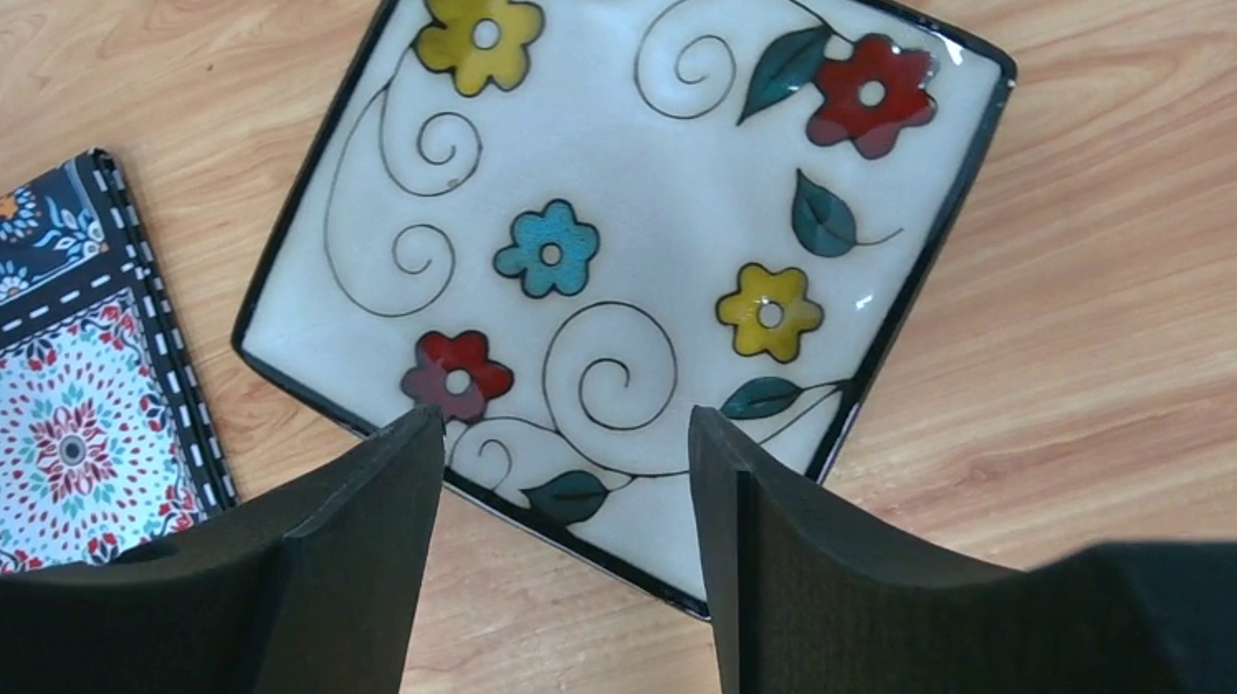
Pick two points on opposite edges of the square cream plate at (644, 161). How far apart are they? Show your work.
Physical span ≈ 21.1 cm
Edge pixels: (345, 81), (885, 351)
Span in pixels = √((885 − 345)² + (351 − 81)²) = 604 px
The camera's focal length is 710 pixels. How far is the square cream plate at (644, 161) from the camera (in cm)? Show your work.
Depth = focal length × physical span / span in pixels = 710 × 21.1 / 604 = 24.8 cm
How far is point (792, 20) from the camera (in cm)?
24.0
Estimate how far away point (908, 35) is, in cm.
23.2
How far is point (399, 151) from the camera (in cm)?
26.3
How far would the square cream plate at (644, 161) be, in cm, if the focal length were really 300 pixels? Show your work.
Depth = focal length × physical span / span in pixels = 300 × 21.1 / 604 = 10.5 cm
